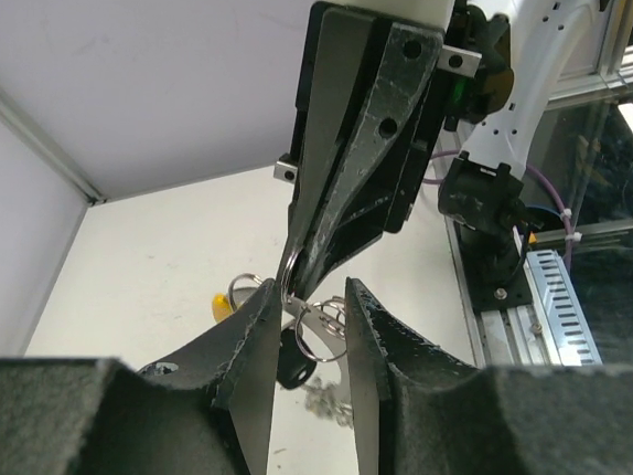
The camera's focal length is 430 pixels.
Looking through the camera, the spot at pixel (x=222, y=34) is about 668 millimetres away.
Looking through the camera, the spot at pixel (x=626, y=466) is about 30 millimetres away.
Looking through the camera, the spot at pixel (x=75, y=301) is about 753 millimetres away.
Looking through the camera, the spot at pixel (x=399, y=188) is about 219 millimetres away.
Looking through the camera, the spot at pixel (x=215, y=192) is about 808 millimetres away.
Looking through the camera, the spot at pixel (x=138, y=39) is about 677 millimetres away.
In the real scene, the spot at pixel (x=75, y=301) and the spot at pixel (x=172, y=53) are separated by 455 millimetres, point to point.
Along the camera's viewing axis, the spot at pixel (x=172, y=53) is 693 millimetres out.
